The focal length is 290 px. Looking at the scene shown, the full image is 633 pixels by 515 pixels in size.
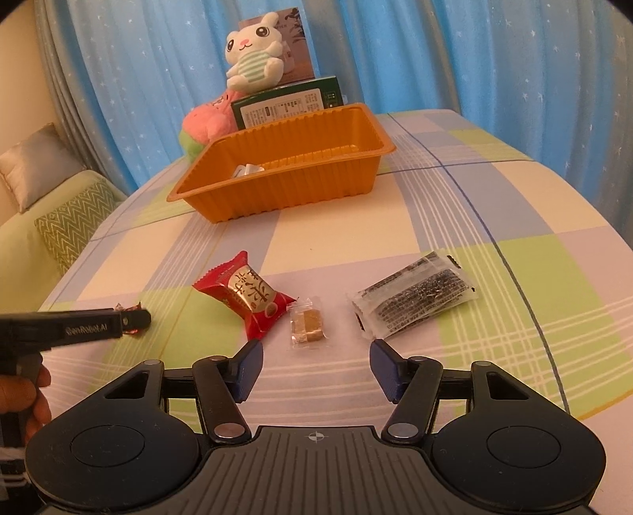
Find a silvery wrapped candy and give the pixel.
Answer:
[247,170]

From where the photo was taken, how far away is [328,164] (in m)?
0.296

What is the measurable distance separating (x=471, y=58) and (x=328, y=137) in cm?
53.1

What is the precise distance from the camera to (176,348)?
219 millimetres

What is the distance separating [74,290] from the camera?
33.8 centimetres

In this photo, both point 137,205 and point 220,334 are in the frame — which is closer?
point 220,334

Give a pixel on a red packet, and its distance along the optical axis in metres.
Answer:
(245, 295), 0.206 metres

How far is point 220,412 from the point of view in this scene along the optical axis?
0.063m

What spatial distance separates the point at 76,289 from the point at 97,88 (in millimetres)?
1220

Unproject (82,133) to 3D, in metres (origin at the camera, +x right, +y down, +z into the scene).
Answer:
(-1.202, -0.719, 1.026)

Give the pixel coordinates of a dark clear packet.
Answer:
(415, 298)

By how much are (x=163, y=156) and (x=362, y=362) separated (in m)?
1.311

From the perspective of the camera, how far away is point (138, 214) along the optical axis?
47.7cm

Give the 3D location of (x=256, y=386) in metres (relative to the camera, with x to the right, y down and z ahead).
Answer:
(-0.040, 0.073, 0.181)

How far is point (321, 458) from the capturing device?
0.161 feet

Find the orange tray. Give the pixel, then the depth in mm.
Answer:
[285,194], 335 mm

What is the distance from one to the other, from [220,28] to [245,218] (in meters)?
0.806

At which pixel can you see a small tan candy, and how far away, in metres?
[306, 323], 0.199 metres

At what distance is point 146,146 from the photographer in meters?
1.089

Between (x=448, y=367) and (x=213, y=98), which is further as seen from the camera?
(x=213, y=98)

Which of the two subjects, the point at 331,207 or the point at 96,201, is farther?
the point at 96,201

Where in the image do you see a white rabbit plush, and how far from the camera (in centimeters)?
(253, 52), 43.8 centimeters

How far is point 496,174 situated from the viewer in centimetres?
31.9
